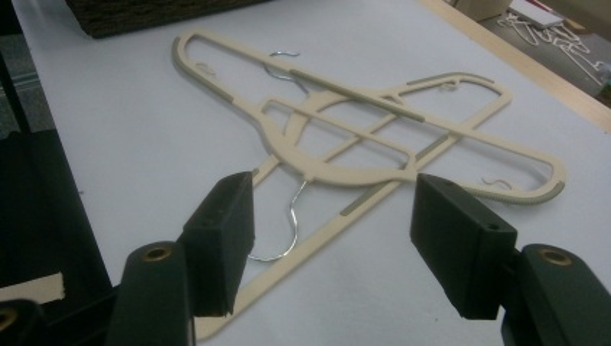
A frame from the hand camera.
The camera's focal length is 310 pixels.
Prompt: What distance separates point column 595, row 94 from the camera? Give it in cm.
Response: 154.9 centimeters

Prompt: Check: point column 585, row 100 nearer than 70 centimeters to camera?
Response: yes

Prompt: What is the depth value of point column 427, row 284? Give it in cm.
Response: 22.8 centimeters

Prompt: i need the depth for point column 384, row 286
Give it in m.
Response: 0.223 meters

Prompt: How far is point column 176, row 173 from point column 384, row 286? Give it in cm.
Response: 18.4 centimeters

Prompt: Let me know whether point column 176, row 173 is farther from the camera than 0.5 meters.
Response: no

